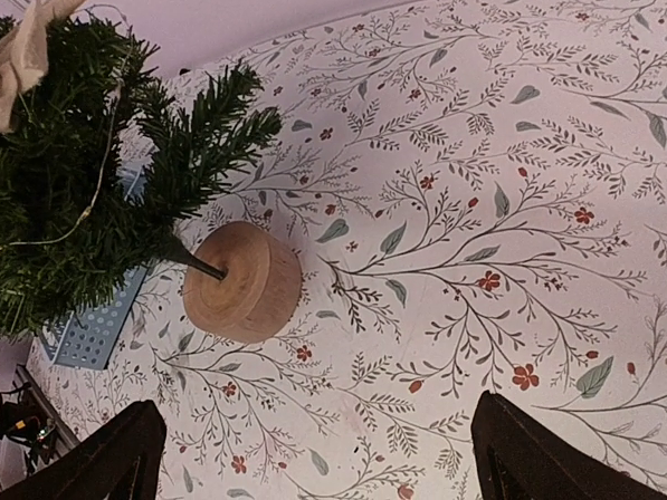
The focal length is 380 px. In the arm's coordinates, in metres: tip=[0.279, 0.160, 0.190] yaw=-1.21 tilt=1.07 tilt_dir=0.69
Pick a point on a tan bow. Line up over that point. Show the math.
Tan bow: at (15, 64)
Going straight down, the gripper lands at: (452, 420)
Gap right in the image ≈ -0.088 m
Gap up in the image ≈ 0.123 m
Image right, in the arm's axes = (cos(yaw), sin(yaw)) = (cos(-1.21), sin(-1.21)) = (0.353, -0.936)
Image up, in the arm's axes = (-sin(yaw), cos(yaw)) = (0.936, 0.353)
Move = gap right · image right + gap up · image up = -0.088 · (0.353, -0.936) + 0.123 · (0.936, 0.353) = (0.084, 0.126) m
Goal = tip + move = (0.279, 0.160) + (0.084, 0.126) = (0.363, 0.286) m
Length of the move = √(0.084² + 0.126²) = 0.151 m
Lined up before moving (within 0.02 m)? 0.151 ≥ 0.02, so no
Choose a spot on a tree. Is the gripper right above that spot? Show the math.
Tree: at (49, 232)
Going straight down, the gripper lands at: (452, 420)
Gap right in the image ≈ -0.111 m
Gap up in the image ≈ 0.073 m
Image right, in the arm's axes = (cos(yaw), sin(yaw)) = (cos(-1.21), sin(-1.21)) = (0.353, -0.936)
Image up, in the arm's axes = (-sin(yaw), cos(yaw)) = (0.936, 0.353)
Move = gap right · image right + gap up · image up = -0.111 · (0.353, -0.936) + 0.073 · (0.936, 0.353) = (0.029, 0.130) m
Goal = tip + move = (0.279, 0.160) + (0.029, 0.130) = (0.308, 0.290) m
Length of the move = √(0.029² + 0.130²) = 0.133 m
Lined up (within 0.02 m)? 0.133 ≥ 0.02, so no
